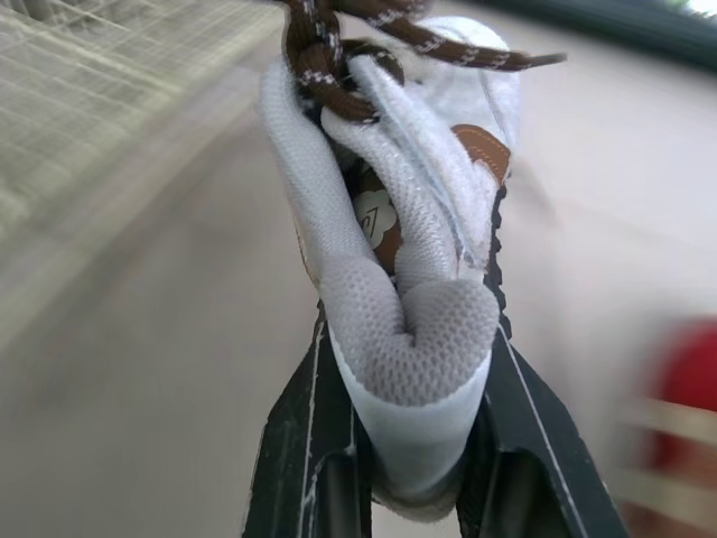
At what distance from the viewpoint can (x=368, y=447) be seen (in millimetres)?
60

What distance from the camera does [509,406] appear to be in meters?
0.061

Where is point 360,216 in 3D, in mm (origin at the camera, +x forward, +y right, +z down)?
(79, 0, -10)

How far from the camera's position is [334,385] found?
0.064 meters

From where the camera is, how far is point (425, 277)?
69 mm

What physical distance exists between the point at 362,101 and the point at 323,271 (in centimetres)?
3.0

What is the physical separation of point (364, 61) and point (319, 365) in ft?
0.170

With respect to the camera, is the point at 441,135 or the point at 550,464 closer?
the point at 550,464

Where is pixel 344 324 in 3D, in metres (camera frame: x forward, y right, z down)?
(0.062, -0.002, 0.008)

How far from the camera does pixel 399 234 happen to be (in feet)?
0.242

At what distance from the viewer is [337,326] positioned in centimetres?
6.2

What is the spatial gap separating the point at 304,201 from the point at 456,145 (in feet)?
0.099

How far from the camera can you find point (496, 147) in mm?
101

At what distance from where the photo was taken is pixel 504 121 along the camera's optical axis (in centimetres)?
10.8

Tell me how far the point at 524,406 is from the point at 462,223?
0.030 meters

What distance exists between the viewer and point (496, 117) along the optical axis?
10.4cm

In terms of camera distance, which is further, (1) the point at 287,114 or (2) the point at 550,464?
(1) the point at 287,114

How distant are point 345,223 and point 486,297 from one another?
0.084ft

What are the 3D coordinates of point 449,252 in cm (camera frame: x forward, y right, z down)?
(7.0, 1.5, -0.3)

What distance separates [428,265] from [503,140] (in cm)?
5.3
